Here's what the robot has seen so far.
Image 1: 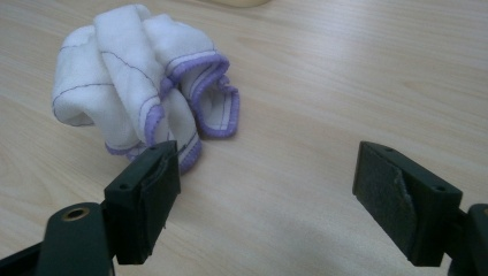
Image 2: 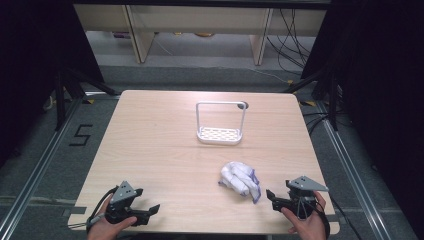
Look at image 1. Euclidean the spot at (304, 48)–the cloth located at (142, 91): 15.5 centimeters
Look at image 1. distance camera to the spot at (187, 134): 15.5 centimeters
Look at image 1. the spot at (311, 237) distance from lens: 13.6 centimeters
